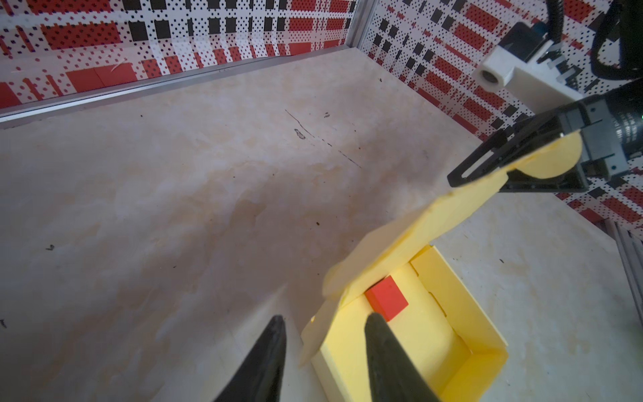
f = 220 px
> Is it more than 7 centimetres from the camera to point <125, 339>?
Yes.
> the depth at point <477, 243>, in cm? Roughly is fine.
33
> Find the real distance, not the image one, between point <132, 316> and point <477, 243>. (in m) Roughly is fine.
0.39
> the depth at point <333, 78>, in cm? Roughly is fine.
46
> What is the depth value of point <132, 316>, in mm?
165
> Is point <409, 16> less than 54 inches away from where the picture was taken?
Yes.
